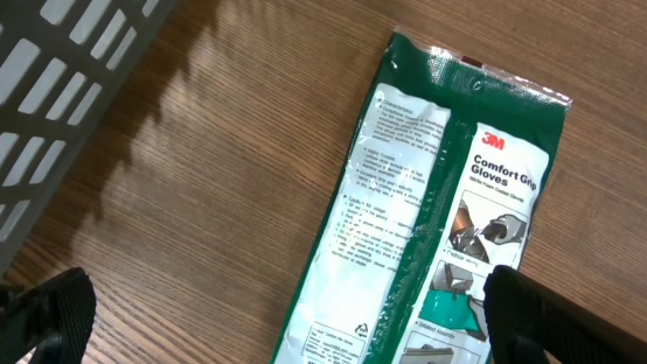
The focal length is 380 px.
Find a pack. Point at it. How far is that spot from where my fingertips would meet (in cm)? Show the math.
Where the fingertips would meet: at (288, 288), depth ≈ 9.5 cm
Pack: at (443, 212), depth ≈ 23.9 cm
Forward = object depth − fingertip depth = 23.9 − 9.5 = 14.4 cm
Right of the fingertips ≈ 9.6 cm
Down from the fingertips ≈ 0.3 cm
Distance = √(forward² + right² + down²) = √(14.4² + 9.6² + 0.3²) = 17.3 cm
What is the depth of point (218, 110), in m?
0.259
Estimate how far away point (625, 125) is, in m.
0.270
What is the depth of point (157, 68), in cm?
26.0
